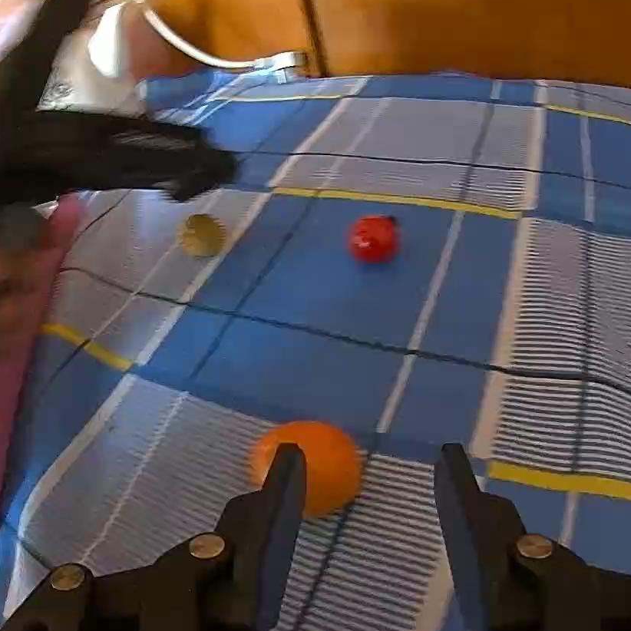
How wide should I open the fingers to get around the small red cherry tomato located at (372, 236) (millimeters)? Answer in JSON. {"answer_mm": 26}
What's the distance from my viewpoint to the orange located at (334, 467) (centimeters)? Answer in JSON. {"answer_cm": 15.0}
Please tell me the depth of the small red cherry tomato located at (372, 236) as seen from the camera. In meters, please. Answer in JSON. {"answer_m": 0.239}
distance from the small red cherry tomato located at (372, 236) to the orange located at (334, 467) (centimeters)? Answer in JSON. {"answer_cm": 13.0}
